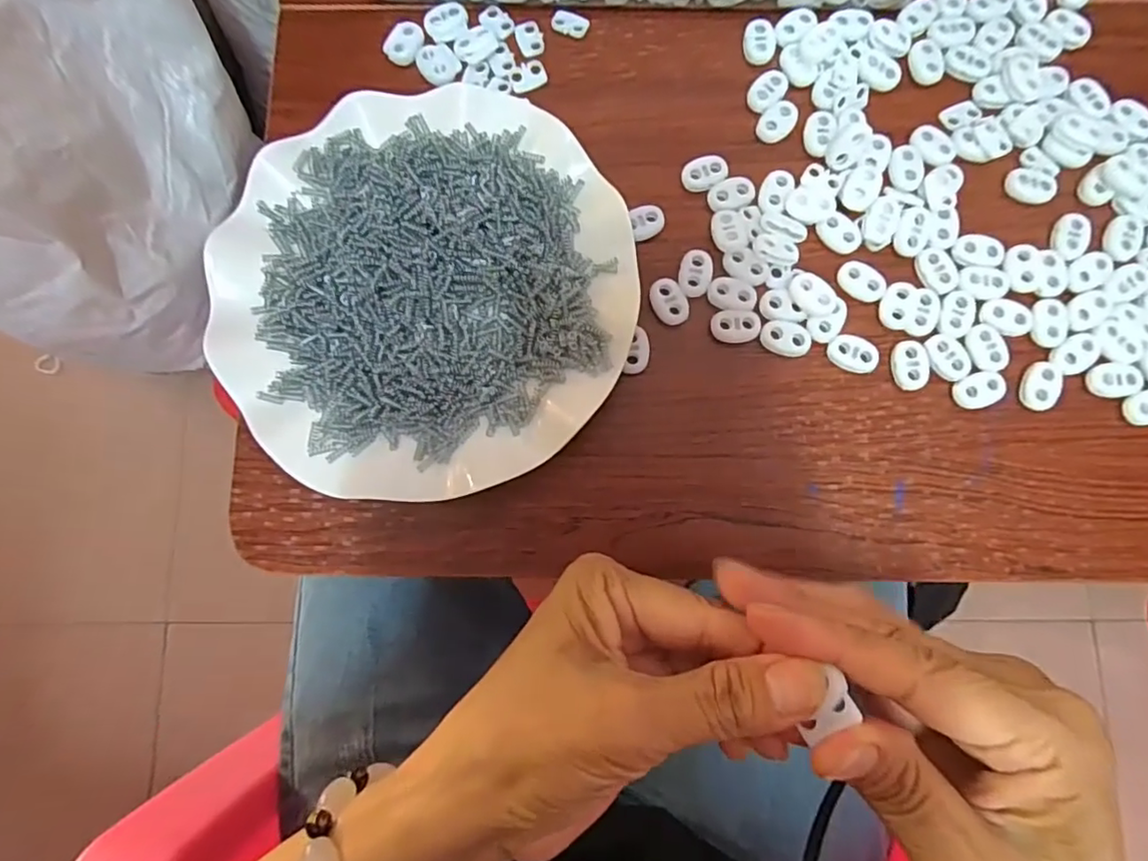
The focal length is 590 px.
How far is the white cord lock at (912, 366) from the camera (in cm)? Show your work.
Opposite edges: (910, 340), (910, 391)
Physical size: about 2.3 cm
Apparent size = 391 - 340 = 51 px
Distance from the camera = focal length * physical size / apparent size = 590 * 2.3 / 51 = 26.6 cm
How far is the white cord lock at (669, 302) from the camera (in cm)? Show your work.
Opposite edges: (670, 278), (670, 326)
Physical size: about 2.3 cm
Apparent size = 326 - 278 = 48 px
Distance from the camera = focal length * physical size / apparent size = 590 * 2.3 / 48 = 28.3 cm
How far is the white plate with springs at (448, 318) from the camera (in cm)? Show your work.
Opposite edges: (206, 285), (640, 285)
Physical size: about 19.8 cm
Apparent size = 640 - 206 = 434 px
Distance from the camera = focal length * physical size / apparent size = 590 * 19.8 / 434 = 26.9 cm
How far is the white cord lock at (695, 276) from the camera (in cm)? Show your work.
Opposite edges: (696, 249), (696, 297)
Physical size: about 2.3 cm
Apparent size = 297 - 249 = 48 px
Distance from the camera = focal length * physical size / apparent size = 590 * 2.3 / 48 = 28.3 cm
